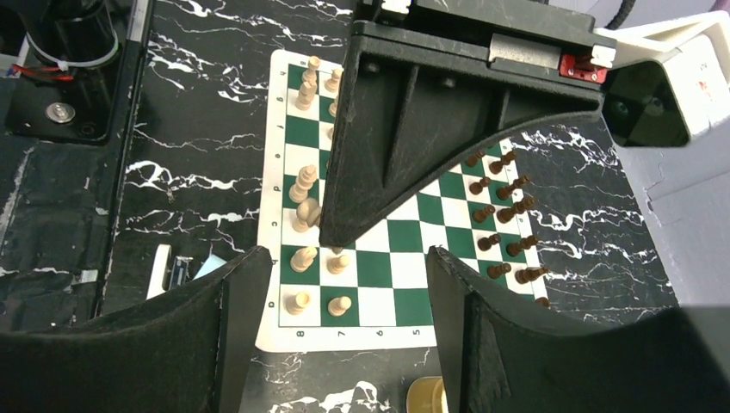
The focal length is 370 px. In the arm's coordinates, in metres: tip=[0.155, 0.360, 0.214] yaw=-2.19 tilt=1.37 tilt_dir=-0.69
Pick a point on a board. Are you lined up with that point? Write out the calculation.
Board: at (386, 322)
Going straight down, the gripper lands at: (269, 334)
Gap right in the picture ≈ 0.107 m
Gap up in the picture ≈ 0.017 m
Picture right, in the arm's axes = (cos(yaw), sin(yaw)) = (cos(-2.19), sin(-2.19)) = (-0.580, -0.814)
Picture up, in the arm's axes = (-sin(yaw), cos(yaw)) = (0.814, -0.580)
Move = gap right × picture right + gap up × picture up = 0.107 × (-0.580, -0.814) + 0.017 × (0.814, -0.580) = (-0.048, -0.097) m
Goal = tip + move = (0.155, 0.360) + (-0.048, -0.097) = (0.107, 0.263) m
Distance to move = √((-0.048)² + (-0.097)²) = 0.108 m
Lined up (within 0.02 m)? 0.108 ≥ 0.02, so no
